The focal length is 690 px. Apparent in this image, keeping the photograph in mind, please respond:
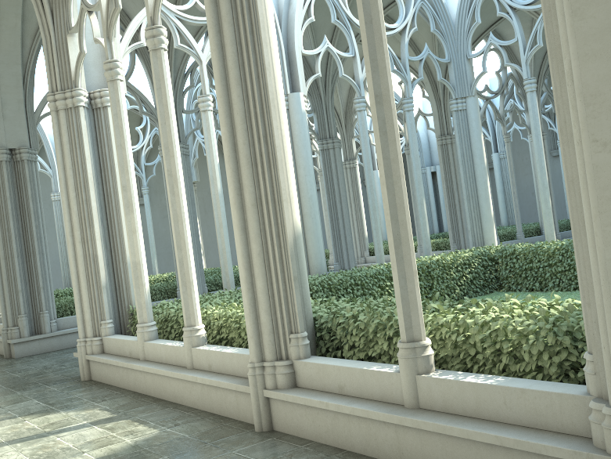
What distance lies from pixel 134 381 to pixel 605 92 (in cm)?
665

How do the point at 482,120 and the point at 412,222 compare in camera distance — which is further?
the point at 412,222

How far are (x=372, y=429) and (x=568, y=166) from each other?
2304mm

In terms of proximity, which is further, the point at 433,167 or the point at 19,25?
the point at 433,167

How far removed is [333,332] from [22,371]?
281 inches

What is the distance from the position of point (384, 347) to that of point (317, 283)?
534 centimetres

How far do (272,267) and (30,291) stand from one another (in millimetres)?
9283

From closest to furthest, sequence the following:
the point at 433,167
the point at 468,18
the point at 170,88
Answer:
1. the point at 170,88
2. the point at 468,18
3. the point at 433,167

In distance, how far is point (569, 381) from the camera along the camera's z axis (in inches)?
169

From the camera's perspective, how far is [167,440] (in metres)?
6.01

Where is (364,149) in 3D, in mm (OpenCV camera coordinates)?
(1104, -1497, 13127)

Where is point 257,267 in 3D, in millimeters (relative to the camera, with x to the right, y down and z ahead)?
(-410, 326, 5946)

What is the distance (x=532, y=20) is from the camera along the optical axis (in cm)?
2214

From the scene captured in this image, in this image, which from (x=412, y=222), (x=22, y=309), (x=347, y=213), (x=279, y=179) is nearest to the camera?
(x=279, y=179)

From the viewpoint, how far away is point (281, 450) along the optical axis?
17.5 ft

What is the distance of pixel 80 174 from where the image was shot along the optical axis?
961 centimetres

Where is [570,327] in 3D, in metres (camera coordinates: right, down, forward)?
(1.62, 0.60, 4.28)

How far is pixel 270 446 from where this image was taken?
18.0ft

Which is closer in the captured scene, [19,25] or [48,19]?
[48,19]

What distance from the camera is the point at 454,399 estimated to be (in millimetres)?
4465

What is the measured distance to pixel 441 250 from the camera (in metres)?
22.7

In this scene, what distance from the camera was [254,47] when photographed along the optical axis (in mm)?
5947

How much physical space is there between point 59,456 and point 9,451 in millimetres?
698
